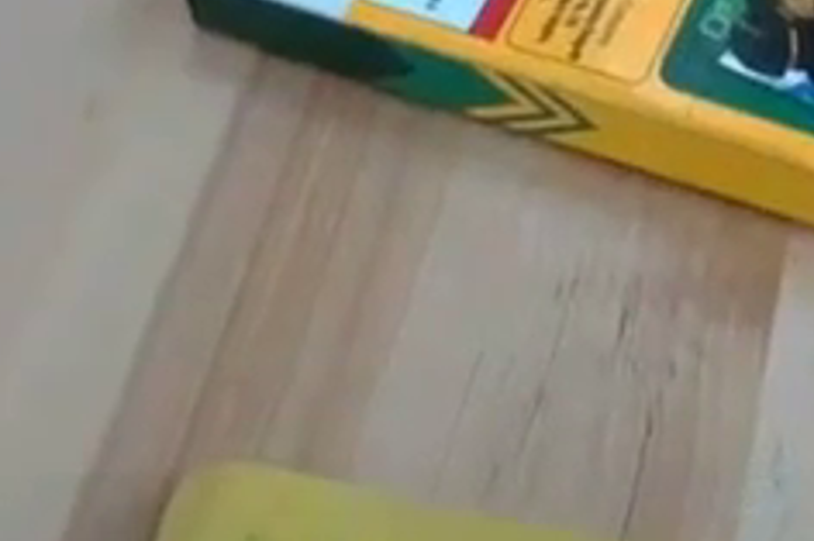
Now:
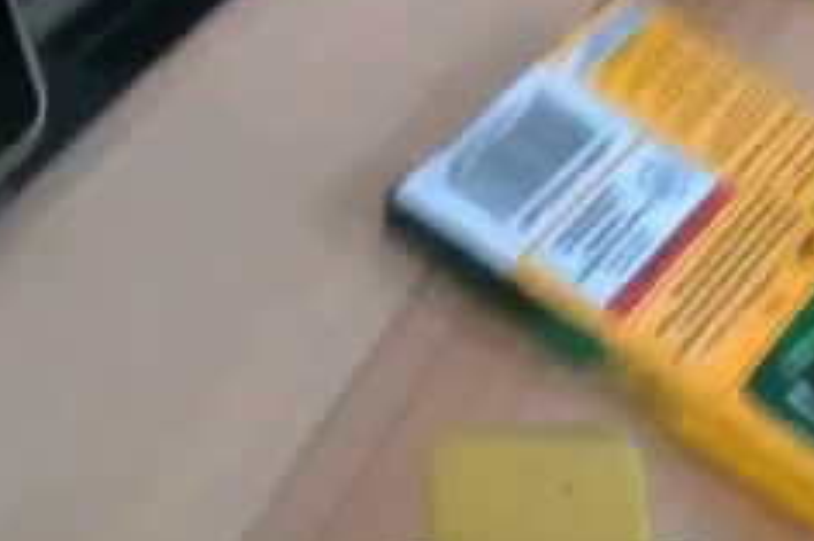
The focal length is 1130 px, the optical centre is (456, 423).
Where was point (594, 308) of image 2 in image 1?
[459, 28]
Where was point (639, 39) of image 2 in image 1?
out of view
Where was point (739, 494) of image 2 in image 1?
[694, 203]
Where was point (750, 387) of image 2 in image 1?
[670, 66]
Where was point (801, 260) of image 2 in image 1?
out of view
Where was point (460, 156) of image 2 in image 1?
out of view
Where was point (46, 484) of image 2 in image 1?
out of view
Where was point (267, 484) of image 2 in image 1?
[127, 350]
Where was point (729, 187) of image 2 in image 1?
out of view
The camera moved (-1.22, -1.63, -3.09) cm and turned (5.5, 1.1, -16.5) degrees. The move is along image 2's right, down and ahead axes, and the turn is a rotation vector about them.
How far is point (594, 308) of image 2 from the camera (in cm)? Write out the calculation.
Match in image 1: (459, 28)
Lens distortion: small
Without the rotation = (459, 28) rotated by (-5.5, -1.1, 16.5) degrees = (531, 158)
Shift in y = 158 - 308 = -150 px
Pixels from centre = 158 - 423 = -265 px
Depth = (focal length * move down - pixels from centre * move ahead) / shift = (1130 * (-1.63) - (-265) * (-3.09)) / (-150) = (-1841.9 - 818.85) / (-150) = -2660.75 / (-150) = 17.7 cm
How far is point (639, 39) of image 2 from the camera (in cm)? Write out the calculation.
Match in image 1: out of view, so can't triangulate
Estimated depth ≈ 21.0 cm
